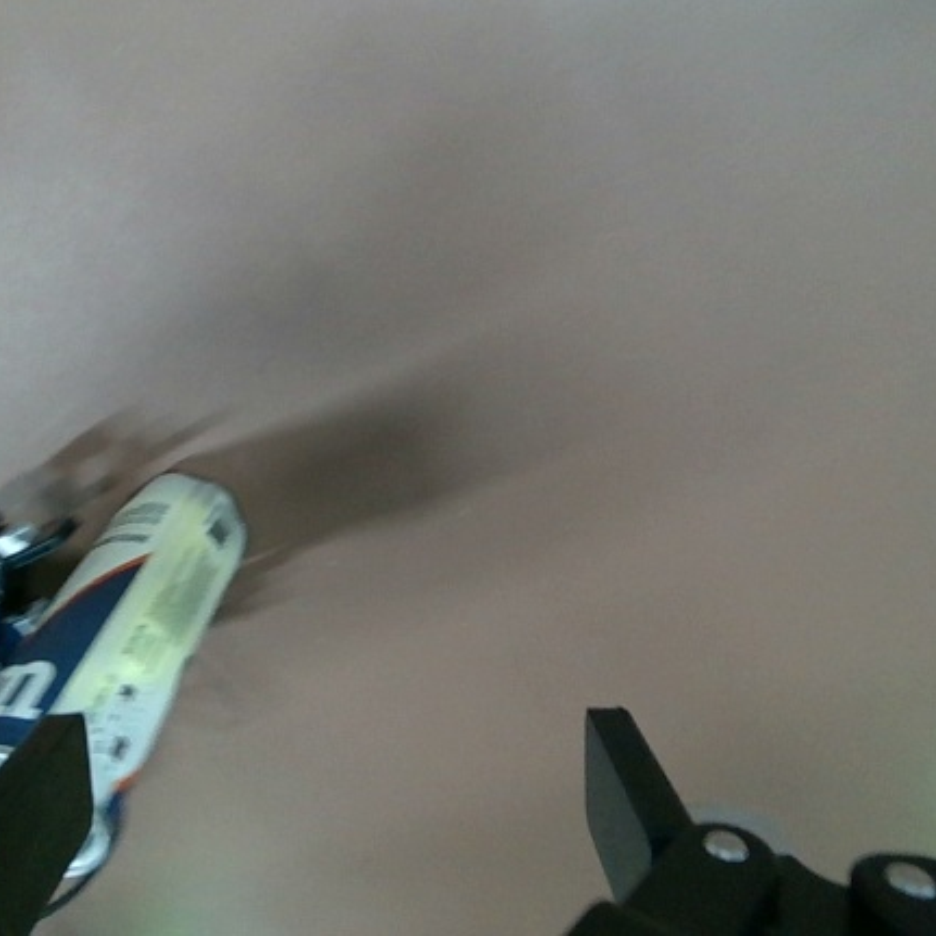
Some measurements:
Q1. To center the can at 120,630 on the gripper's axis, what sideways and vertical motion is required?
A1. Left: 11.0cm, down: 6.0cm

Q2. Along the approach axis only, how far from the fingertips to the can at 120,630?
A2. 20.9cm

